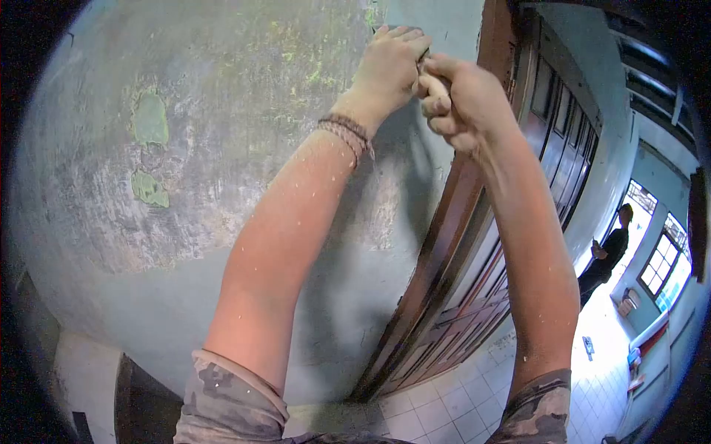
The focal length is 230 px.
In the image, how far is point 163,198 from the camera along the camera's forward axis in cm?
26.2

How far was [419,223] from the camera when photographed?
44.6 centimetres

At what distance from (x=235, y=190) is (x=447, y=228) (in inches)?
16.25

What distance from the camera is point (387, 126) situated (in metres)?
0.328

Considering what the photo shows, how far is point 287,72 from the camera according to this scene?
241mm

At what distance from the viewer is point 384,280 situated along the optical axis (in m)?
0.518

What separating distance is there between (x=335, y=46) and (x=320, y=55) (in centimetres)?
2.5

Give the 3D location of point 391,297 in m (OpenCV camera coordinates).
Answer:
(0.088, 0.188, 0.563)

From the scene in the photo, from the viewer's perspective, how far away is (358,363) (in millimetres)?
751

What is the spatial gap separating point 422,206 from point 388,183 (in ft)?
0.305

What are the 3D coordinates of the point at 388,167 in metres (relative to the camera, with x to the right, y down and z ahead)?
(0.051, -0.094, 0.363)

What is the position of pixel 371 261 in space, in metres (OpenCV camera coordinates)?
(0.029, 0.076, 0.470)

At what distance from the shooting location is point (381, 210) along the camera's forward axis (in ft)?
1.328

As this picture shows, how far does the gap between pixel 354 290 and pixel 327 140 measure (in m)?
0.397

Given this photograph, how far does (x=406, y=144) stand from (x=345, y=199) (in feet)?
0.444

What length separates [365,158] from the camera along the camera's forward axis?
1.130 feet

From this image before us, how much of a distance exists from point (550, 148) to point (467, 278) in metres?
0.417

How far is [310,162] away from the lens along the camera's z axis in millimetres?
189
